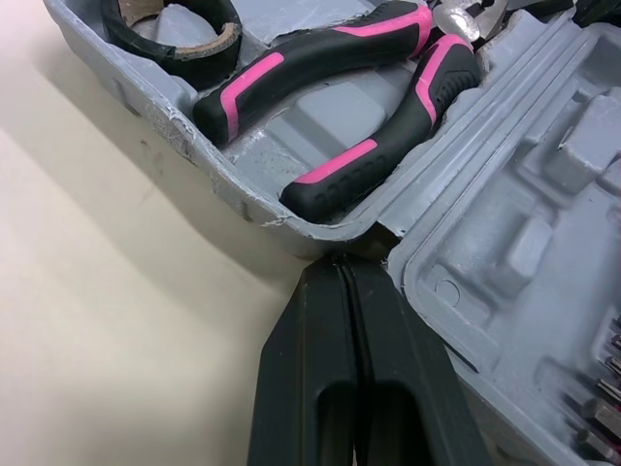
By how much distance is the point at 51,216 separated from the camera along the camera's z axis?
0.101m

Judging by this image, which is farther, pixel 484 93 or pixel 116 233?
pixel 484 93

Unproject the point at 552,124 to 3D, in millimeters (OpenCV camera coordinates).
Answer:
(86, -38, 135)

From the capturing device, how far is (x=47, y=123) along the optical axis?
0.371 feet

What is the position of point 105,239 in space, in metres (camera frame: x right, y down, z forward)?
(-0.054, 0.002, 0.101)

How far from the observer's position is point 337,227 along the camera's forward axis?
3.59 inches

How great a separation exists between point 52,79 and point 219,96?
0.060 metres

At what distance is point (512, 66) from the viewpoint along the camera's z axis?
0.146 meters

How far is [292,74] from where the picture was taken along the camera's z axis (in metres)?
0.119

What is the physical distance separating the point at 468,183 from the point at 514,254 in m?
0.023

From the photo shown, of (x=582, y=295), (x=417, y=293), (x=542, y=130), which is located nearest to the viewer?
(x=417, y=293)

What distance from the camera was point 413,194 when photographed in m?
0.104

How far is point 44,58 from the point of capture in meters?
0.123

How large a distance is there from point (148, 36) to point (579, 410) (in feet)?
0.529

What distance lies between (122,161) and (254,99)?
4.2 centimetres

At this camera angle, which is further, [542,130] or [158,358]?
[542,130]

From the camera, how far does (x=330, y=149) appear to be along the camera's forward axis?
116 mm

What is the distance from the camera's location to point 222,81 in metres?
0.124

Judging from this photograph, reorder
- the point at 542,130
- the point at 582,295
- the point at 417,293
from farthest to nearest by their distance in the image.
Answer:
the point at 542,130
the point at 582,295
the point at 417,293

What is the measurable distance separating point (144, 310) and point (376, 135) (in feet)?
0.257

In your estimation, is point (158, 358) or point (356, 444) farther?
point (158, 358)

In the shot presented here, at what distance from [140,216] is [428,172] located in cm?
8.1

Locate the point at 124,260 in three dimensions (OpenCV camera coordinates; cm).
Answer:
(-4.8, 0.8, 9.9)
